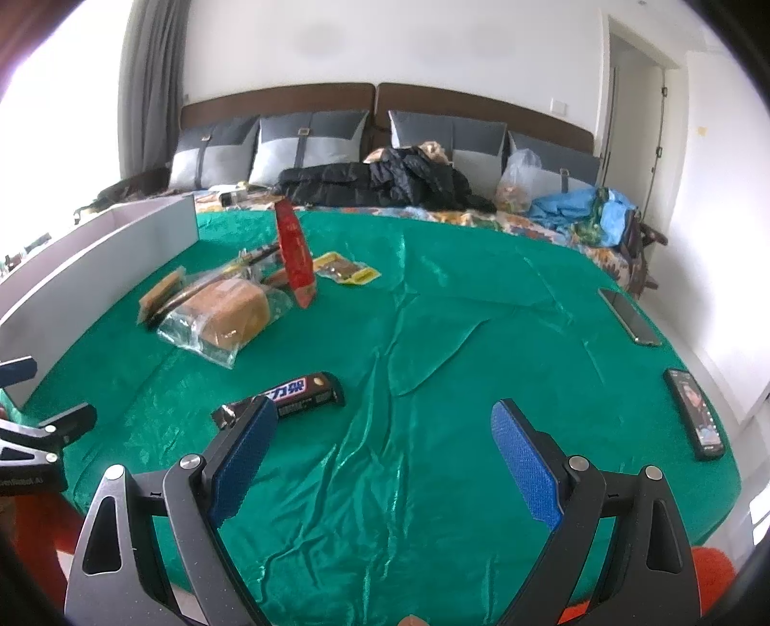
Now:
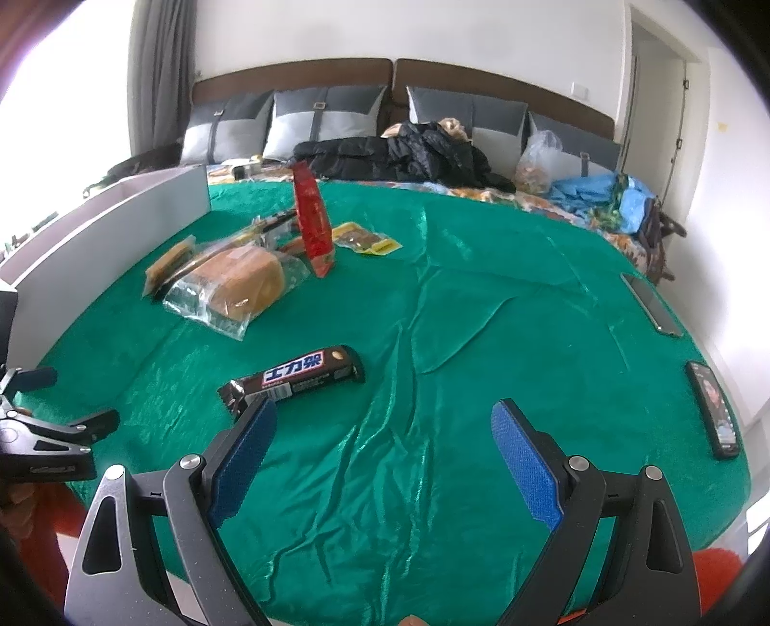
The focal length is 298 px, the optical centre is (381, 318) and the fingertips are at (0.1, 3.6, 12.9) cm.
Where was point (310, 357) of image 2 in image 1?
[293, 384]
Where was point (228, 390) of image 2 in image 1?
[221, 414]
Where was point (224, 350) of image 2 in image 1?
[216, 377]
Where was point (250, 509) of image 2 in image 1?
[244, 520]
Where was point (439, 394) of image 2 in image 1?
[413, 414]
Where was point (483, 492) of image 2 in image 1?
[455, 502]
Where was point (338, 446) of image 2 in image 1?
[321, 462]
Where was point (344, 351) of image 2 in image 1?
[324, 377]
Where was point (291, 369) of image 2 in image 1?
[276, 394]
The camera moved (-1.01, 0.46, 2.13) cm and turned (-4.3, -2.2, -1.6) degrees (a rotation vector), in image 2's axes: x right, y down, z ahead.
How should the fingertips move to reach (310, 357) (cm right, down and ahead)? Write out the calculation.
Same point in image 1: (293, 384)
Lens distortion: small
Without the rotation = (293, 384) rotated by (4.3, 2.2, 1.6) degrees = (305, 358)
Disparity in x = 305 - 310 = -5 px, too small to triangulate
Estimated depth ≈ 21.2 cm
Right of the camera ≈ -5.2 cm
Down from the camera ≈ 2.8 cm
From the fingertips = (right, down, depth) - fingertips = (-5.2, 2.8, 21.2) - (0.1, 3.6, 12.9) = (-5.3, -0.8, 8.3) cm
Would the fingertips close on that exact spot? no
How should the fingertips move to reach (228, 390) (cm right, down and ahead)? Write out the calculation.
Same point in image 1: (221, 414)
Lens distortion: too large to triangulate
Estimated depth ≈ 18.8 cm
Right of the camera ≈ -10.8 cm
Down from the camera ≈ 5.1 cm
From the fingertips = (right, down, depth) - fingertips = (-10.8, 5.1, 18.8) - (0.1, 3.6, 12.9) = (-10.9, 1.5, 5.9) cm
Would the fingertips close on that exact spot? no
